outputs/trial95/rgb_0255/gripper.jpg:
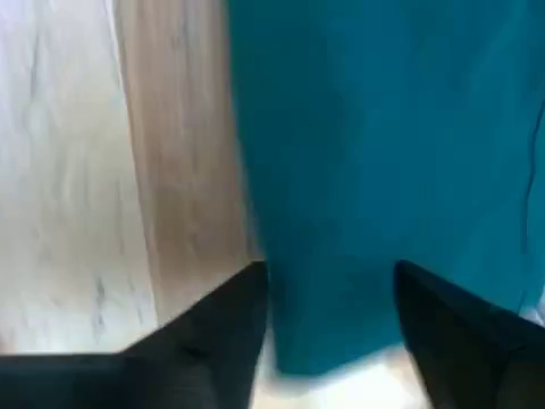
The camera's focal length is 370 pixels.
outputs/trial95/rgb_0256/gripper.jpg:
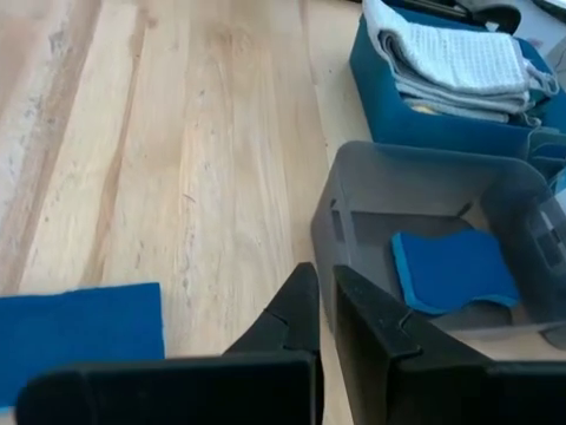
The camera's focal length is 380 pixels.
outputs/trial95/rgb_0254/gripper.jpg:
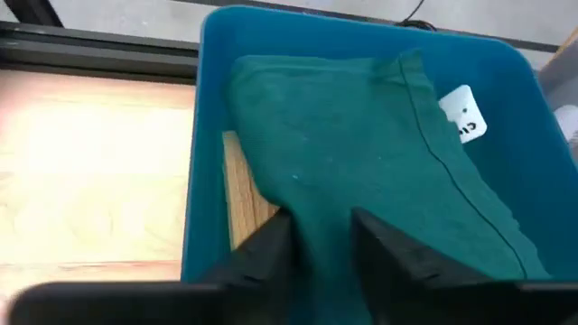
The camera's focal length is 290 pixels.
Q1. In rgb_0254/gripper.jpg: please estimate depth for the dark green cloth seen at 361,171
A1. Approx. 12.9 cm.

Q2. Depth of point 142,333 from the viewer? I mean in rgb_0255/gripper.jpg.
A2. Approx. 10.9 cm.

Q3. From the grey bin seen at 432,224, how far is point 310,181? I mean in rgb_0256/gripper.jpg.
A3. Approx. 12.5 cm.

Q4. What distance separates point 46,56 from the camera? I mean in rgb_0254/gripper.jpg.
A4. Approx. 17.1 cm.

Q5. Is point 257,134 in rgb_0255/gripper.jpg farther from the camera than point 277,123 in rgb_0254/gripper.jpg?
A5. No.

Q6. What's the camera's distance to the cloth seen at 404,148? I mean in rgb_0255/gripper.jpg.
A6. Approx. 11.3 cm.

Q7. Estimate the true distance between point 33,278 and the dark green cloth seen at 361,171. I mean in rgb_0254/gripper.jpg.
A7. Approx. 16.4 cm.

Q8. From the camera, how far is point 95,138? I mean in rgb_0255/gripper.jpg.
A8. Approx. 8.8 cm.

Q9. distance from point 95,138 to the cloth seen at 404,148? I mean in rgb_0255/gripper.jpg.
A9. Approx. 8.6 cm.

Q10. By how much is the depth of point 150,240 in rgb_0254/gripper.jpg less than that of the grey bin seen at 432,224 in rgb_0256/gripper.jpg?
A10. 20.9 cm.

